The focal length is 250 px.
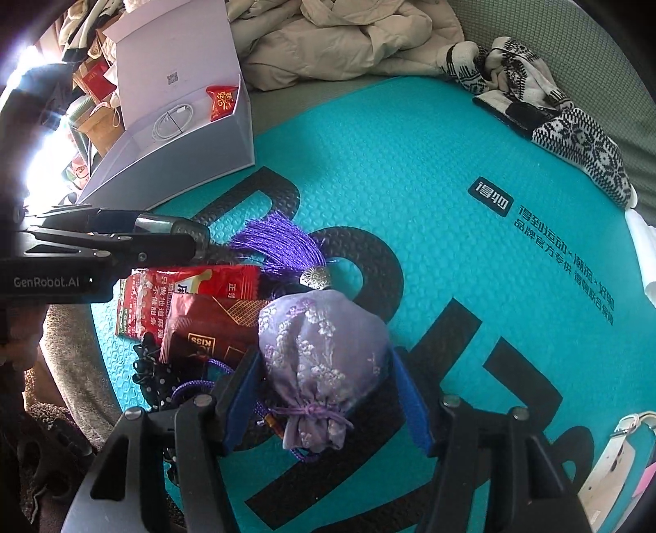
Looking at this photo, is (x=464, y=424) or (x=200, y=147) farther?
(x=200, y=147)

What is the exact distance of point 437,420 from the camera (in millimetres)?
68

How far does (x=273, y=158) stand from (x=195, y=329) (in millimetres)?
187

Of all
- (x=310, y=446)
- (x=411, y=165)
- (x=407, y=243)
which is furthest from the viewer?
(x=411, y=165)

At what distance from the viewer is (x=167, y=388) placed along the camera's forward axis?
0.375ft

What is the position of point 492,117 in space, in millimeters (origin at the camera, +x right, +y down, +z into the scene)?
(247, -246, 251)

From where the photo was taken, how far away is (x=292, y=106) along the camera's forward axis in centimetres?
29.5

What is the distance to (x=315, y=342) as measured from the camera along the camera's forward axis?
0.11 m

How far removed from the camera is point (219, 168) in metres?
0.22

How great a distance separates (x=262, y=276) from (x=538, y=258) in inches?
8.07

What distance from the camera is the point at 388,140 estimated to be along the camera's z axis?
0.733 ft

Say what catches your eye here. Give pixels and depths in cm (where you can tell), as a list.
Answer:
- purple tassel [279, 242]: 17.2 cm
- white strap [615, 451]
- lilac embroidered sachet [323, 349]: 10.7 cm
- dark red packet [213, 328]: 12.4 cm

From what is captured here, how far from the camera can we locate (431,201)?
0.18m

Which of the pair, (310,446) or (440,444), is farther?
(310,446)

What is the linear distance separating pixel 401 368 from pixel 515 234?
0.15 meters

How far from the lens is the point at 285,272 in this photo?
0.15 m

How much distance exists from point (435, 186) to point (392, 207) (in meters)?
0.05

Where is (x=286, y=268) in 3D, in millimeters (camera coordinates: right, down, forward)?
(-25, -9, 156)
